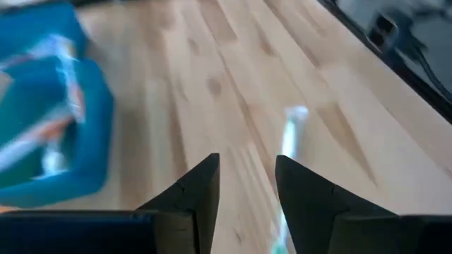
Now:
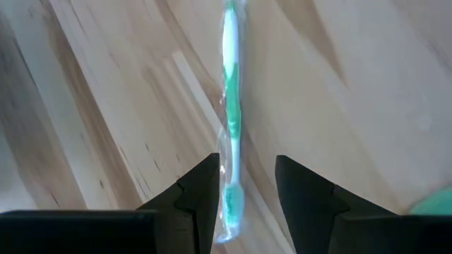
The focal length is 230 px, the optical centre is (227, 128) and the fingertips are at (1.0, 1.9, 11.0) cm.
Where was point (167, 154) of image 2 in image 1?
[232, 215]
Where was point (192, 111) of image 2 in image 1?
[255, 184]
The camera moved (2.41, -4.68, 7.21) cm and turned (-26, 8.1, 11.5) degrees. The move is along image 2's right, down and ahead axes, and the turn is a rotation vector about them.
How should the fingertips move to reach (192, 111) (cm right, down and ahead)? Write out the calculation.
Same point in image 1: (255, 184)
Lens distortion: small
Corrected for the turn = (255, 184) rotated by (26, -8.1, -11.5) degrees = (222, 75)
Disparity in y = 75 - 111 = -36 px
Pixels from centre = 75 - 128 = -53 px
Depth = (focal length * move down - pixels from centre * move ahead) / disparity = (230 * (-4.68) - (-53) * 7.21) / (-36) = (-1076.4 - (-382.13)) / (-36) = -694.27 / (-36) = 19.3 cm
Right of the camera = (x - centre x) * depth / focal length = (192 - 227) * 19.3 / 230 = -2.9 cm
Down from the camera = (y - centre y) * depth / focal length = (111 - 128) * 19.3 / 230 = -1.4 cm
Offset = (right, down, depth) - fingertips = (-2.9, -1.4, 19.3) - (1.0, 1.9, 11.0) = (-3.9, -3.3, 8.3) cm
Between the fingers? no
